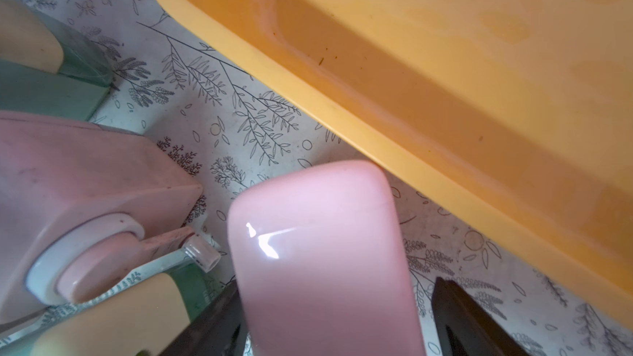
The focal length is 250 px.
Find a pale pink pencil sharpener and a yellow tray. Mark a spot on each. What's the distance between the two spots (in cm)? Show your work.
Pale pink pencil sharpener: at (316, 241), depth ≈ 7.2 cm
Yellow tray: at (498, 65), depth ≈ 14.0 cm
Difference in the image plane ≈ 12.1 cm
Depth difference = 14.0 - 7.2 = 6.8 cm
Straight-line distance = sqrt(difference in the image plane^2 + depth difference^2) = sqrt(12.1^2 + 6.8^2) = 13.9 cm
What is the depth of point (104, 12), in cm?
17.4
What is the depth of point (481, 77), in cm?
14.1
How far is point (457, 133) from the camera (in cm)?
14.1
